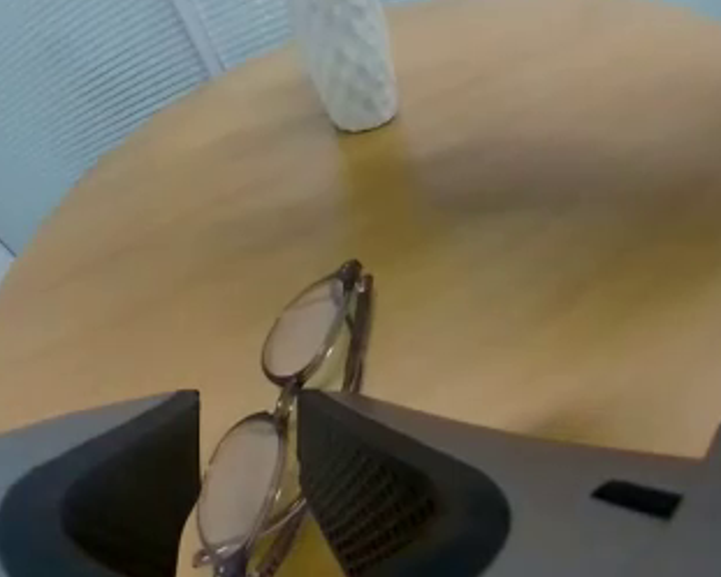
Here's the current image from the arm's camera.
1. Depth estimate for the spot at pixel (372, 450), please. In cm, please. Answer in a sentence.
The range from the camera to the spot at pixel (372, 450) is 7.8 cm.
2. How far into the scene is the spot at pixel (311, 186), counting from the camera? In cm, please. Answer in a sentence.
The distance from the camera to the spot at pixel (311, 186) is 26.7 cm.
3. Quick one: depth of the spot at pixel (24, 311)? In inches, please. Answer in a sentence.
The camera is separated from the spot at pixel (24, 311) by 9.6 in.
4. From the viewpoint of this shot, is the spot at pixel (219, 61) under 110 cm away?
yes
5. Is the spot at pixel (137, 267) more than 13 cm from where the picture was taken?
yes
